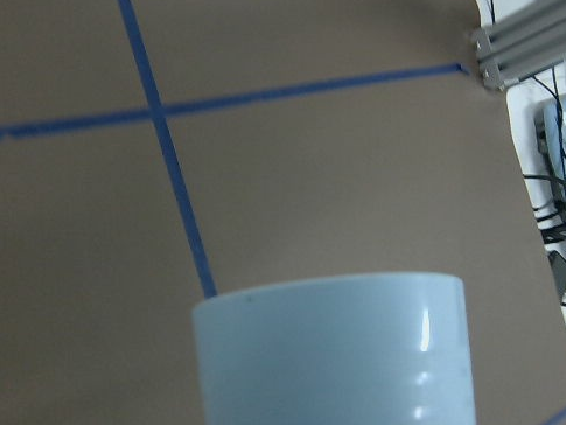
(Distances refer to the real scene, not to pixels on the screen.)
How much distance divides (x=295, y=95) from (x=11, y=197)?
23.8 cm

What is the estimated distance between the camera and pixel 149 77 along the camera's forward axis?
0.41 m

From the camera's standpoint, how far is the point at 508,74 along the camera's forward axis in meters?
0.57

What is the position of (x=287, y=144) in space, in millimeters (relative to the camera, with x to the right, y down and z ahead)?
(4, -58, 457)

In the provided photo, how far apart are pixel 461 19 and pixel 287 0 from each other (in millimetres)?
225

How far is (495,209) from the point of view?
57.7 centimetres

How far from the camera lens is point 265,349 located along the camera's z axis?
0.11 metres

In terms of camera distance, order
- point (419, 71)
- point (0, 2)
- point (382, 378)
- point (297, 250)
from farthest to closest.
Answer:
point (419, 71), point (297, 250), point (0, 2), point (382, 378)

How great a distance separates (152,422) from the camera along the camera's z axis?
371 millimetres

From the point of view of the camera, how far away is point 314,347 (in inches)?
4.21

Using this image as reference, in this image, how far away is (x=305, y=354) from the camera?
107 mm

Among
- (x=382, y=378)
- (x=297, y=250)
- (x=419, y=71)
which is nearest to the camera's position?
(x=382, y=378)

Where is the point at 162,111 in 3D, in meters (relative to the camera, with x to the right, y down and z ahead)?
(-0.090, -0.075, 0.407)

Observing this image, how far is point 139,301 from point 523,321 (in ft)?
1.36

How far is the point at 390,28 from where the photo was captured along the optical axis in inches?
21.14

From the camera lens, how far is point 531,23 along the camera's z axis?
53.4 centimetres

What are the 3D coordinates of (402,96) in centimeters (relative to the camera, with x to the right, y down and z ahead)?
(11.8, -11.5, 53.1)

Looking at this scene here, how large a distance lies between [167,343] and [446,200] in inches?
12.27

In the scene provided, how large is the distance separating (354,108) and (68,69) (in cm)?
24.6

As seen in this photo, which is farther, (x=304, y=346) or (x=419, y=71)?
(x=419, y=71)

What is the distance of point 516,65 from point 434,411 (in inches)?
21.01

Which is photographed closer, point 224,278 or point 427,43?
point 224,278

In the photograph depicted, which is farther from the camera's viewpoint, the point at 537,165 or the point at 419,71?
the point at 537,165
